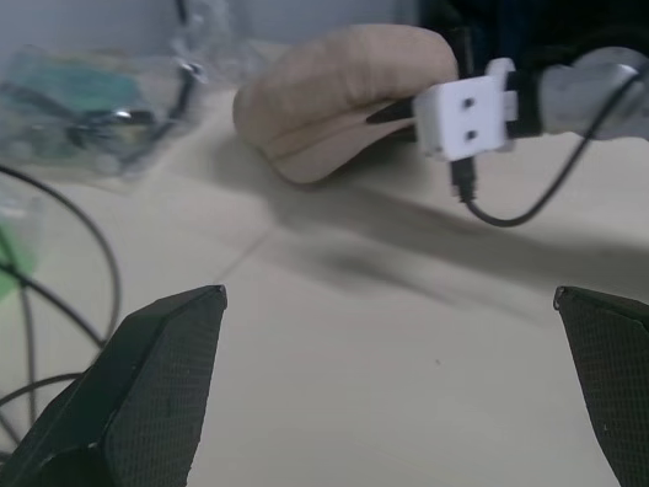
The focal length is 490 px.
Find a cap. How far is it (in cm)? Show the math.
Location: (347, 87)
Edges: (253, 146), (436, 34)
Span in the image = sqrt((436 - 253)**2 + (146 - 34)**2) = 215 px
True span ~ 19.5 cm
Distance from the camera = focal length * true span / span in the image = 490 * 19.5 / 215 = 44.4 cm
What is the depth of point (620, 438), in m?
0.082
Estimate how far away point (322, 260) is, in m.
0.399
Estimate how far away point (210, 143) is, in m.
0.554
